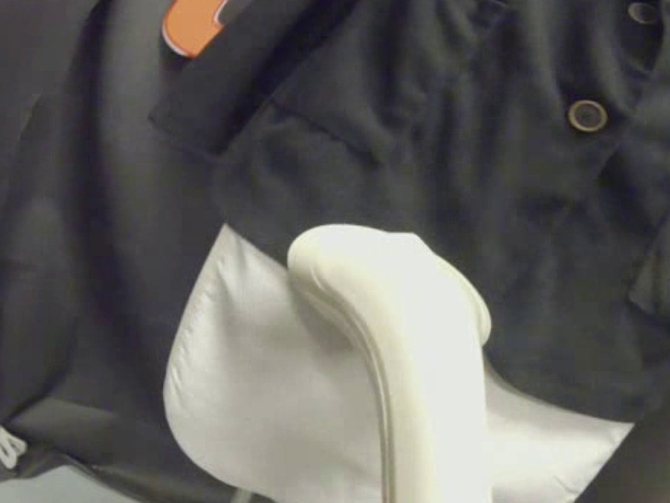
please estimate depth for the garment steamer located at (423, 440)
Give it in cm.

11

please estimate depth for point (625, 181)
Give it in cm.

24

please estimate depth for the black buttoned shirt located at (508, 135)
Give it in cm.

24

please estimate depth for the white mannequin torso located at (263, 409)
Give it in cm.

27

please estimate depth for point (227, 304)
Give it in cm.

27

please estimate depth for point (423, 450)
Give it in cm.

11

